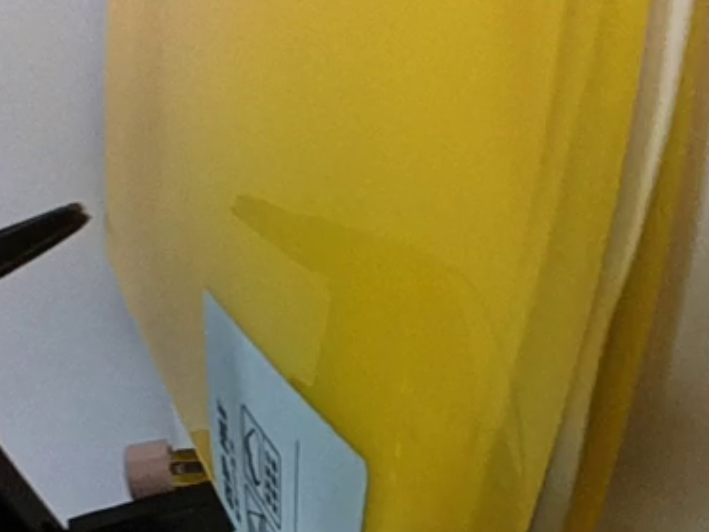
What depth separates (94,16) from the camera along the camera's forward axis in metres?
0.319

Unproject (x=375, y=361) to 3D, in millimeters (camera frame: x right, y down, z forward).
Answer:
(3, 14, 92)

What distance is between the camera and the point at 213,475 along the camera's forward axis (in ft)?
0.507

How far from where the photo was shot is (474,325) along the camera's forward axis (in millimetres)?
74

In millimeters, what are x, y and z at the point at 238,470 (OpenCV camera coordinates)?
(-26, 45, 138)

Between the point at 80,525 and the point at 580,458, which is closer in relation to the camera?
the point at 580,458

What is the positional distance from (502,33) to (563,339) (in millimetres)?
34

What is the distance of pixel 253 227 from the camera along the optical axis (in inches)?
4.96

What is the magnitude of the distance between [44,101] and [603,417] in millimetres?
324

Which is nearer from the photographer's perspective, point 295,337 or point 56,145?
point 295,337

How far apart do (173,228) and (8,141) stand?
0.188 metres

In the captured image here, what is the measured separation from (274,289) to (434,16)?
6.0 cm

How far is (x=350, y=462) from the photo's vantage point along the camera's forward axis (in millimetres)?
98

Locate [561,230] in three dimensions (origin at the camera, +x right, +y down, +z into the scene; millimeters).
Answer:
(21, -4, 64)

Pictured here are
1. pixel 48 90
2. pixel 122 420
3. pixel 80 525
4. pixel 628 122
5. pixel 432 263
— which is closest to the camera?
pixel 628 122

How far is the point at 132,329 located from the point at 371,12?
0.286 meters

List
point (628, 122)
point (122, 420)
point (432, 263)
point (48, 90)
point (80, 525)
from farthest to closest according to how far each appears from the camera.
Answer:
1. point (122, 420)
2. point (48, 90)
3. point (80, 525)
4. point (432, 263)
5. point (628, 122)

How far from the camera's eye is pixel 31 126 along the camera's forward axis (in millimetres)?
308

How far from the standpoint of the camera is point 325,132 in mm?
100

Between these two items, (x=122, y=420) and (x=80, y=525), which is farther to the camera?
(x=122, y=420)

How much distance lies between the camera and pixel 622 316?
0.211 ft

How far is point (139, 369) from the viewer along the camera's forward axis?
1.119ft
